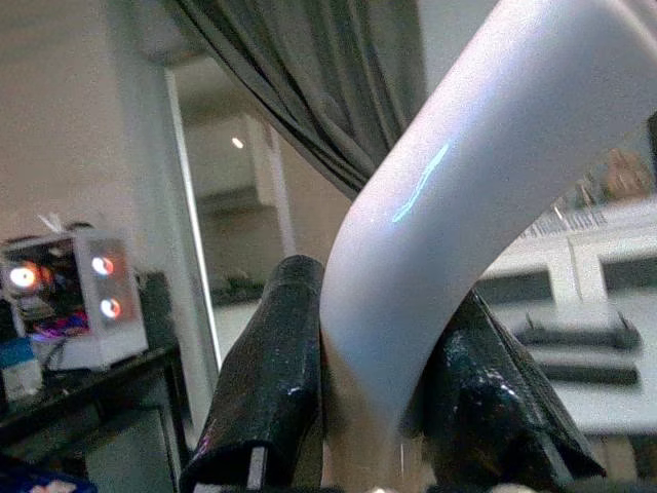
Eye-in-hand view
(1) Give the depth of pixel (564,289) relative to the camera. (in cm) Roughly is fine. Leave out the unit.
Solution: 97
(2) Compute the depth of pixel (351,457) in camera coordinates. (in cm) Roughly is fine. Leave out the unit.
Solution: 7
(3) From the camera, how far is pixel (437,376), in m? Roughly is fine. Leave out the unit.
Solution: 0.06
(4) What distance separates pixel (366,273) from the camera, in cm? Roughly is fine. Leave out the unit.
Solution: 6
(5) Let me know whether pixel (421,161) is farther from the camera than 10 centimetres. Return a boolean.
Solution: false
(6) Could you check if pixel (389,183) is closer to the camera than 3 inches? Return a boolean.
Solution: true
